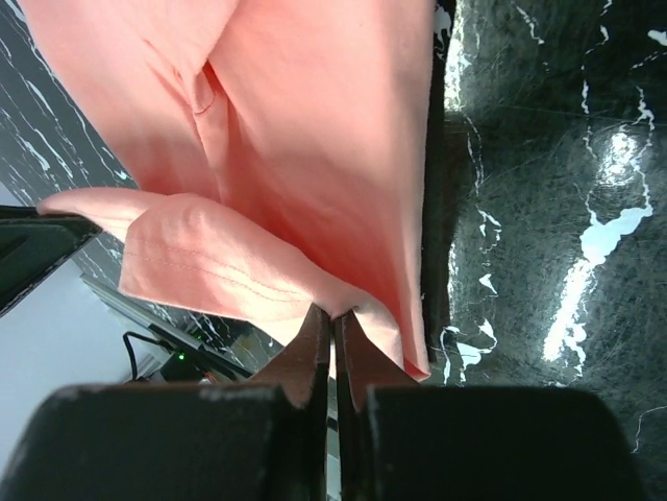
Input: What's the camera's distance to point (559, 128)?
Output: 11.7 cm
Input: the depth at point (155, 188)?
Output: 26.0 cm
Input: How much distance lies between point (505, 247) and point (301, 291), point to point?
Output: 8.1 cm
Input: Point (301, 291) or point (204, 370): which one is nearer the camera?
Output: Point (301, 291)
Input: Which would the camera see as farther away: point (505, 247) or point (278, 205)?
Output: Point (278, 205)
